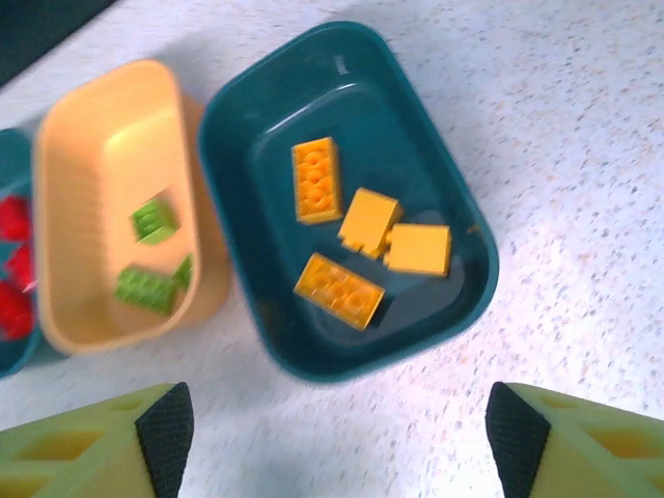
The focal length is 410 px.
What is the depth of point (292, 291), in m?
0.337
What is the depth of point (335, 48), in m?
0.318
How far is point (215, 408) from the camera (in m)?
0.352
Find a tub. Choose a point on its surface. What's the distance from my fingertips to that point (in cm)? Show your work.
Where the fingertips would meet: at (339, 404), depth ≈ 9.3 cm
Tub: at (384, 125), depth ≈ 33.8 cm
Forward = object depth - fingertip depth = 33.8 - 9.3 = 24.5 cm
Right of the fingertips ≈ 4.1 cm
Down from the fingertips ≈ -14.2 cm
Distance = sqrt(forward^2 + right^2 + down^2) = sqrt(24.5^2 + 4.1^2 + (-14.2)^2) = 28.6 cm
